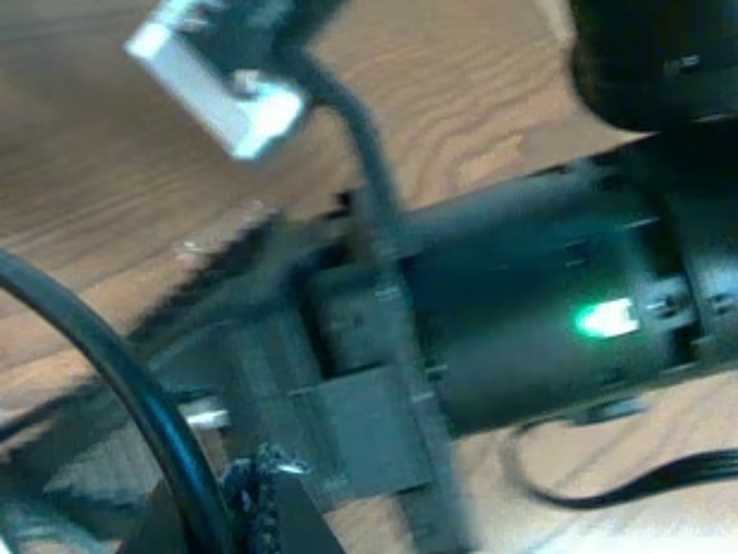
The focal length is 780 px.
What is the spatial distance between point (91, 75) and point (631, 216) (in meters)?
0.36

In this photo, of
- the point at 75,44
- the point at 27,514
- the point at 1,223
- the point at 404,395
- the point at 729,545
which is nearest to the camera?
the point at 404,395

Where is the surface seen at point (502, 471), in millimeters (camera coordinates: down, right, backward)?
(130, 86, -549)

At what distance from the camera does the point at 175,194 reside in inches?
17.58

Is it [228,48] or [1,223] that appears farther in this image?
[1,223]

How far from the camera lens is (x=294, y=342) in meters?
0.15

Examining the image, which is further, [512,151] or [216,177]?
[512,151]

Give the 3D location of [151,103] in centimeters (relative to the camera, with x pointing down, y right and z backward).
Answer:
(-10.6, -13.3, -45.8)

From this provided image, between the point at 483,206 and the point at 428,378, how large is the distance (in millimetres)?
43

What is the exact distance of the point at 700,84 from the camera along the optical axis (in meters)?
0.15

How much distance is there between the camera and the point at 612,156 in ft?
0.60

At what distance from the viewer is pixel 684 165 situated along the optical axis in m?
0.17

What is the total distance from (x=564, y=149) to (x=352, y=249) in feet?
2.06

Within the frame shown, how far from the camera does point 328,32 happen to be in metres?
0.59

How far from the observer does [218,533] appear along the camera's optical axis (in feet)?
0.25

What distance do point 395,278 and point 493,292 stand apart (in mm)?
20

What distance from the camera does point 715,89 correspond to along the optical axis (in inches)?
6.10

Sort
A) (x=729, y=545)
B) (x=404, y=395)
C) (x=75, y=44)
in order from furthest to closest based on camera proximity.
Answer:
(x=729, y=545) → (x=75, y=44) → (x=404, y=395)

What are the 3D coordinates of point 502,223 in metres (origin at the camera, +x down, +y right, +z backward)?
(-0.012, 0.028, -0.173)

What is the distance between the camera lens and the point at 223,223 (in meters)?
0.46

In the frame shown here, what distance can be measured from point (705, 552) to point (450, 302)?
0.60 m

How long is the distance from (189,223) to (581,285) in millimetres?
320

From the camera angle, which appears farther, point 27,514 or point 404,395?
point 27,514
